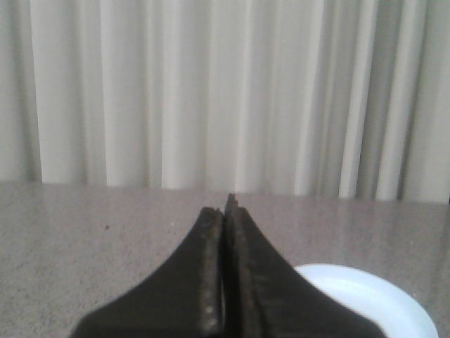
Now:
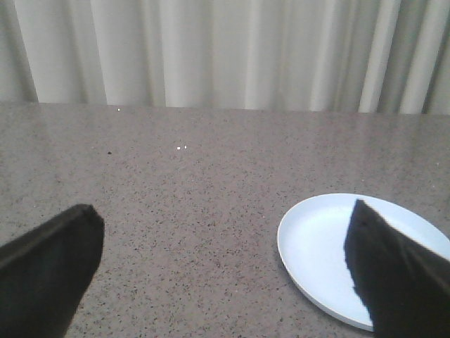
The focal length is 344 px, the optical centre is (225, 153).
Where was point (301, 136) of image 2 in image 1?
[287, 216]
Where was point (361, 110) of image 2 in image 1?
[340, 195]
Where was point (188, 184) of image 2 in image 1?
hidden
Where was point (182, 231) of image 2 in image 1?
hidden
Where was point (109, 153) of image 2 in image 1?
[106, 227]
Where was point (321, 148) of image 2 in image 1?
[305, 227]
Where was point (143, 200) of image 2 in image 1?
[137, 270]
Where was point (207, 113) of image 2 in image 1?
[200, 195]
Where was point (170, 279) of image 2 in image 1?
out of view
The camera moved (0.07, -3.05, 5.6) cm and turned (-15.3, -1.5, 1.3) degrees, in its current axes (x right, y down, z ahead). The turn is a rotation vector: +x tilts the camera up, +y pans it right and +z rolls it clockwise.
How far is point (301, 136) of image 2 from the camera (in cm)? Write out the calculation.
Match in image 1: (287, 216)
Lens distortion: small
Corrected for the turn = (287, 216) rotated by (15.3, 1.5, -1.3) degrees = (296, 122)
Disparity in y = 122 - 136 = -14 px
Pixels from centre = 122 - 153 = -31 px
Depth = (focal length · move down - pixels from centre · move ahead) / disparity = (344 · (-3.05) - (-31) · 5.6) / (-14) = (-1049.2 - (-173.6)) / (-14) = -875.6 / (-14) = 62.5 cm
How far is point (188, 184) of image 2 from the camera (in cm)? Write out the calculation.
Match in image 1: hidden, so can't triangulate
Estimated depth ≈ 49.6 cm
